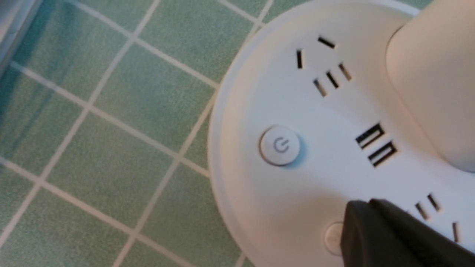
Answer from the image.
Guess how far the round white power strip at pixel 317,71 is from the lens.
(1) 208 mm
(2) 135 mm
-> 2
